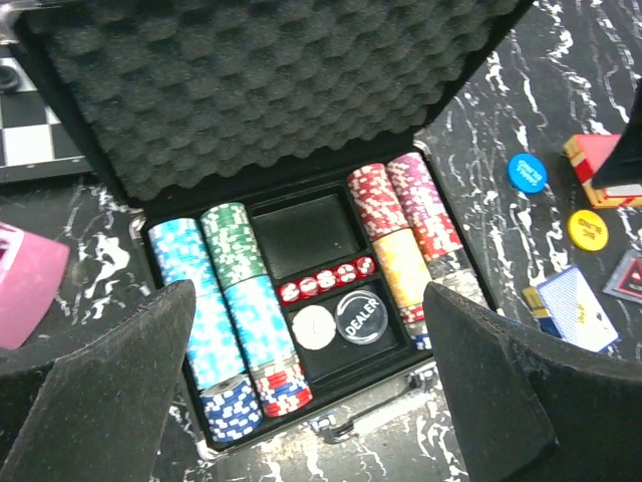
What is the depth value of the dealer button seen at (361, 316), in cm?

about 37.1 cm

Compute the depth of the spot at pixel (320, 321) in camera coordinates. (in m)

about 0.363 m

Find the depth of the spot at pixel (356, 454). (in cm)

about 35.0 cm

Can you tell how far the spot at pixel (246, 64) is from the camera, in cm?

about 22.8 cm

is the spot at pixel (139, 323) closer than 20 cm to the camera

yes

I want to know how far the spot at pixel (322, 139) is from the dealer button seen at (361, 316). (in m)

about 0.168 m

